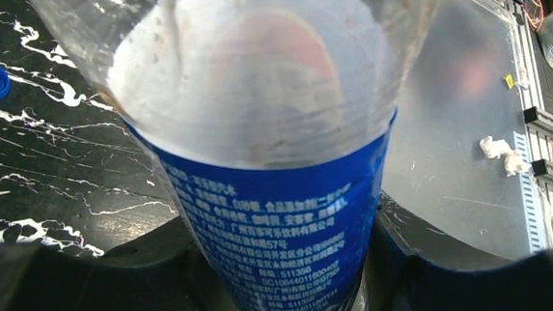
Which side would I find the blue cap on relative to my fingers, left or right?

left

